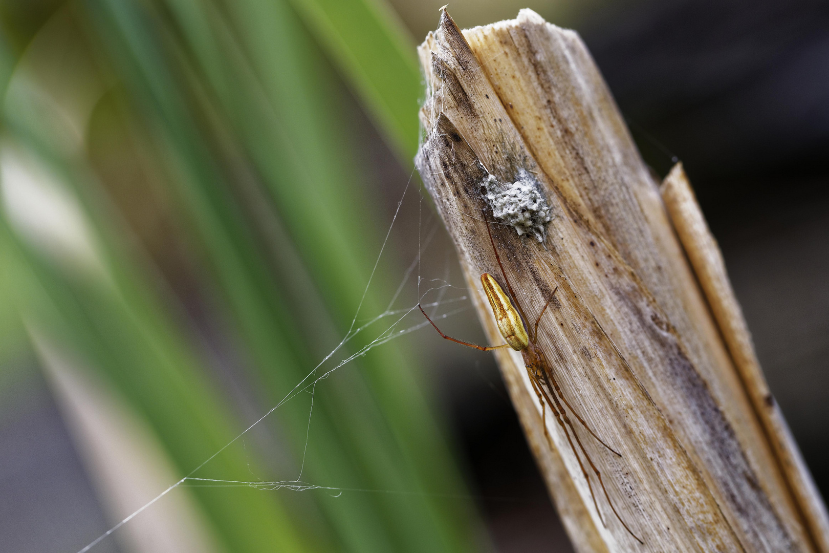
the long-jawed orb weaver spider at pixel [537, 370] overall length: 3 centimeters
